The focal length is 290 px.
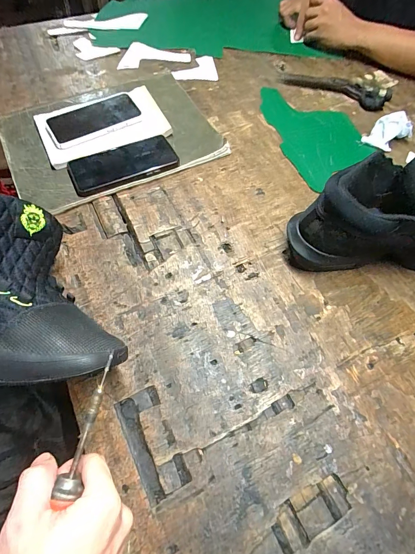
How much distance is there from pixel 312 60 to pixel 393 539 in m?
0.883

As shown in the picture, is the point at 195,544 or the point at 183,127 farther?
the point at 183,127

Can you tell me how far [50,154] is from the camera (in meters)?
0.484

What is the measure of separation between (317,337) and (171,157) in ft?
1.180

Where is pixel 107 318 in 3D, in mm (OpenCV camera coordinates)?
(-127, 52, 373)

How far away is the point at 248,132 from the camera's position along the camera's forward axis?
0.564 meters

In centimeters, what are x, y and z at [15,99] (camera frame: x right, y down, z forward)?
(-37.6, -34.7, 57.4)

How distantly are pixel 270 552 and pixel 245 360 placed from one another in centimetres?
17.4

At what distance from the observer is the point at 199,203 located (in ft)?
1.538

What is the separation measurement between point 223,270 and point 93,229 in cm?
20.5

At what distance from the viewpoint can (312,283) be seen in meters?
0.409

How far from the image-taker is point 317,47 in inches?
28.20

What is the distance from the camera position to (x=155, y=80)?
1.993 ft

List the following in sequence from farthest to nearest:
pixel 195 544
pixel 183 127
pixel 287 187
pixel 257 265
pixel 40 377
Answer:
pixel 183 127, pixel 287 187, pixel 257 265, pixel 195 544, pixel 40 377

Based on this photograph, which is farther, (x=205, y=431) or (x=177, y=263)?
(x=177, y=263)

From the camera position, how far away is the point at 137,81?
597 mm

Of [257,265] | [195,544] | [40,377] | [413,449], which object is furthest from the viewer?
[257,265]

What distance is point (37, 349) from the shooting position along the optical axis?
0.246 meters

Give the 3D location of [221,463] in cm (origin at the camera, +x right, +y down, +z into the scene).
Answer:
(1.4, 19.2, 30.1)

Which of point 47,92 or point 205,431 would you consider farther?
point 47,92

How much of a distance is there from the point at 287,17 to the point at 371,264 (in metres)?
0.727

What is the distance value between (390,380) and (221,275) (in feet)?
0.788

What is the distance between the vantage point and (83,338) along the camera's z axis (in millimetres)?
274
